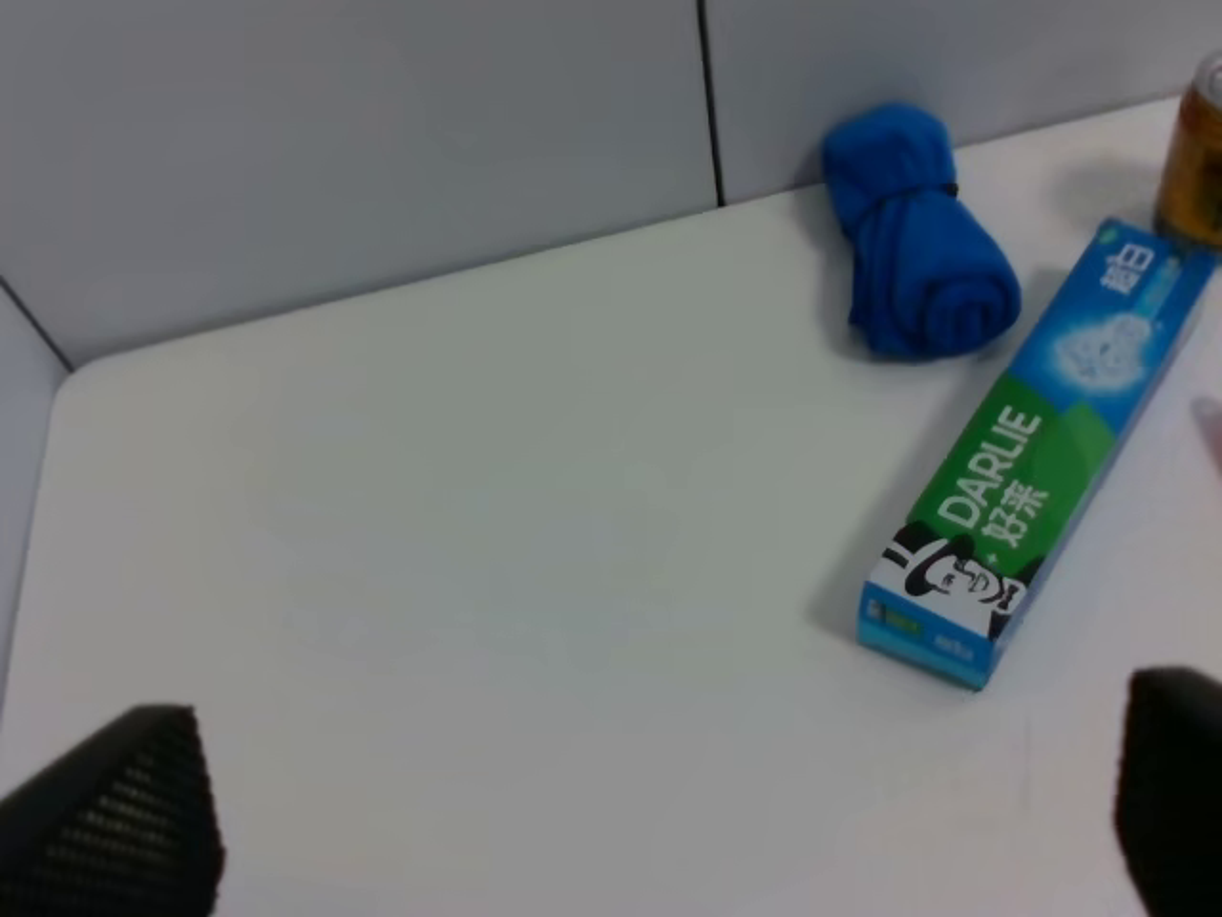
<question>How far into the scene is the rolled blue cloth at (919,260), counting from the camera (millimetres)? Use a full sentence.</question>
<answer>Along the camera's viewing axis, the rolled blue cloth at (919,260) is 548 mm out.</answer>
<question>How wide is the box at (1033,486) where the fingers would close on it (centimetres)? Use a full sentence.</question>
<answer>In reality, the box at (1033,486) is 5.8 cm wide.</answer>
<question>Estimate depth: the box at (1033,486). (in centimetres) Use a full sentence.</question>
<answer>Looking through the camera, the box at (1033,486) is about 47.9 cm away.</answer>
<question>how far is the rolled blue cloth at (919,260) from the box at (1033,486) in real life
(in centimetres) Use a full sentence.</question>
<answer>distance from the box at (1033,486) to the rolled blue cloth at (919,260) is roughly 12.9 cm</answer>
